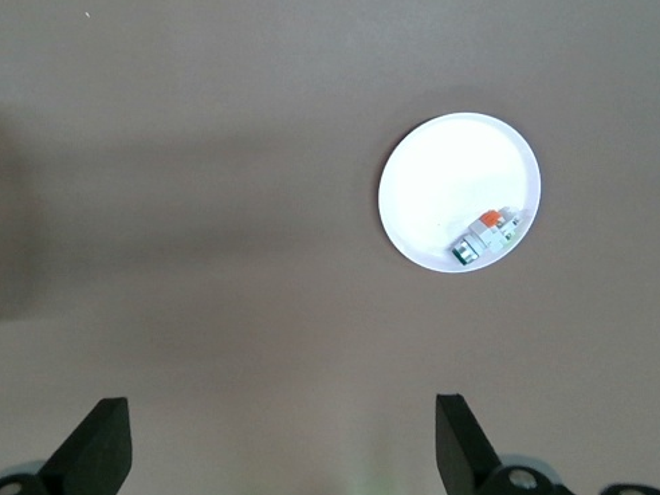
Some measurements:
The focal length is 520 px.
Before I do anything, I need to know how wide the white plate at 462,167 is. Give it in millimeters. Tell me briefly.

The real width of the white plate at 462,167 is roughly 183 mm.

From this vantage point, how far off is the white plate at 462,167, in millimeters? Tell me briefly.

The white plate at 462,167 has a depth from the camera of 590 mm.

